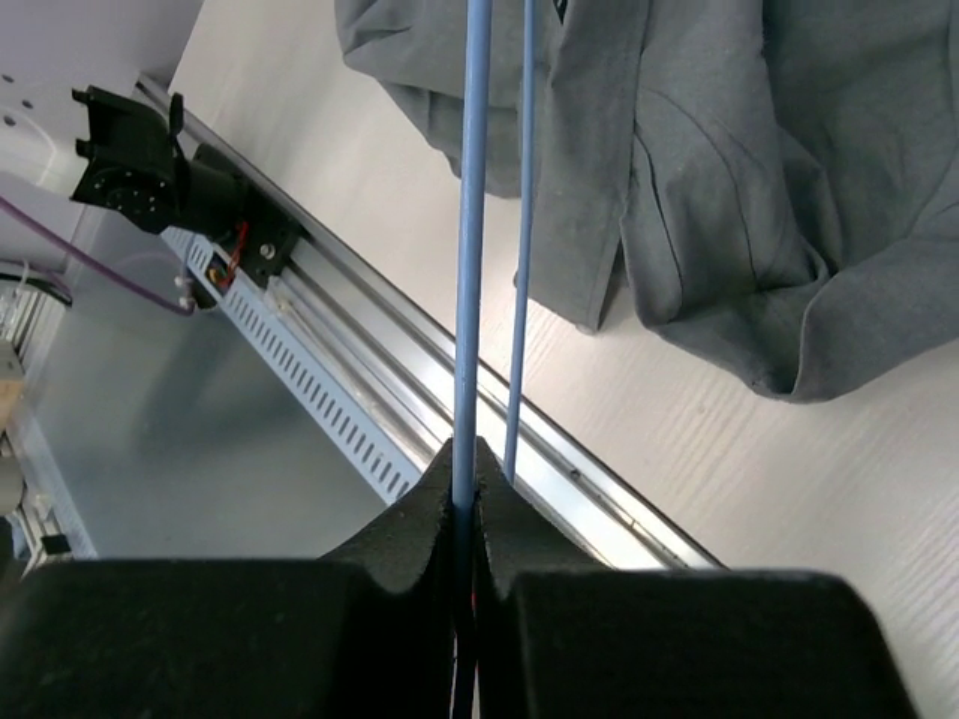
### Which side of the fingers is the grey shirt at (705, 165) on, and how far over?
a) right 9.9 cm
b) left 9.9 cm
a

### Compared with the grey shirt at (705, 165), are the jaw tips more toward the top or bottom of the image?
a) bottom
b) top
a

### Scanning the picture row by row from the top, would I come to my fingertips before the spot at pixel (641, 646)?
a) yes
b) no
a

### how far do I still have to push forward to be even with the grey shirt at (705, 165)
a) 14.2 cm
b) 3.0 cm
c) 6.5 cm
a

